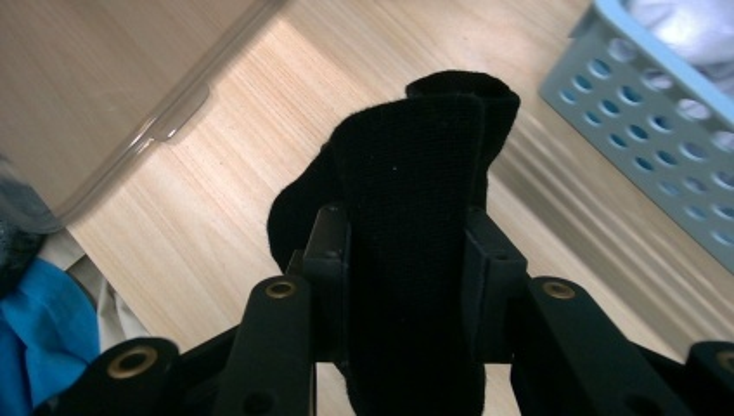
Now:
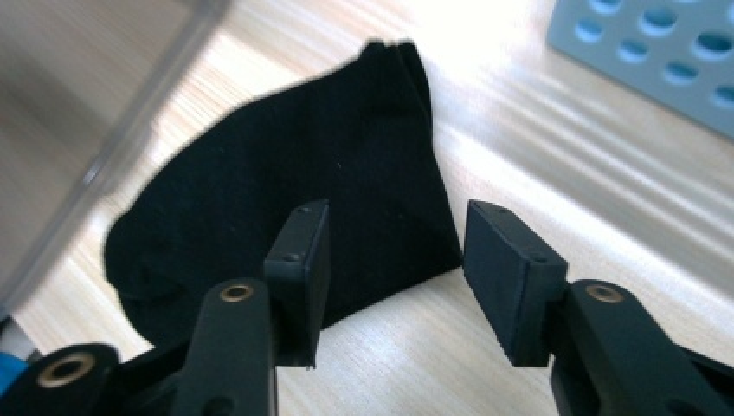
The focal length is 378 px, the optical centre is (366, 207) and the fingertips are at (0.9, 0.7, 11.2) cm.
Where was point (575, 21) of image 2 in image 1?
[560, 89]
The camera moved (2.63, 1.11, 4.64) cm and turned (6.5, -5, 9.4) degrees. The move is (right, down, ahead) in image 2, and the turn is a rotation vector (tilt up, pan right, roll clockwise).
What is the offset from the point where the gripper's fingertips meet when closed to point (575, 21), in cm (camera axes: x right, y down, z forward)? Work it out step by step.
Match in image 1: (560, 89)
Lens distortion: small
Without the rotation = (560, 89) rotated by (-6.5, 5, -9.4) degrees = (577, 97)
Parallax in y = 97 - 21 = 76 px
Pixels from centre = 97 - 207 = -110 px
Depth = (focal length · move down - pixels from centre · move ahead) / parallax = (378 · 1.11 - (-110) · 4.64) / 76 = (419.58 - (-510.4)) / 76 = 929.98 / 76 = 12.2 cm
Right of the camera = (x - centre x) · depth / focal length = (575 - 366) · 12.2 / 378 = 6.7 cm
Down from the camera = (y - centre y) · depth / focal length = (21 - 207) · 12.2 / 378 = -6.0 cm
Offset = (right, down, depth) - fingertips = (6.7, -6.0, 12.2) - (0.9, 0.7, 11.2) = (5.8, -6.7, 1.0) cm
Between the fingers? no
